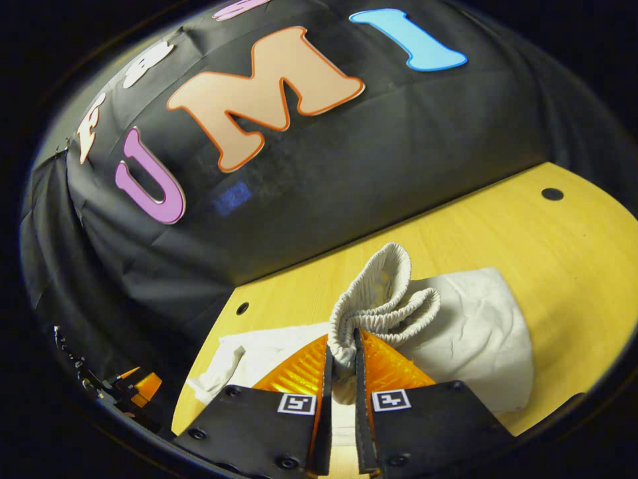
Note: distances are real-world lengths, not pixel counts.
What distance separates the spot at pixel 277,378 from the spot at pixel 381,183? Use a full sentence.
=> The distance from the spot at pixel 277,378 to the spot at pixel 381,183 is 46.2 cm.
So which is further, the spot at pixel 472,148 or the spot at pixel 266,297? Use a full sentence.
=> Of the pair the spot at pixel 472,148 and the spot at pixel 266,297, the one farther out is the spot at pixel 266,297.
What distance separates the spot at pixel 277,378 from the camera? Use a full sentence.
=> From where the picture was taken, the spot at pixel 277,378 is about 7.4 cm away.
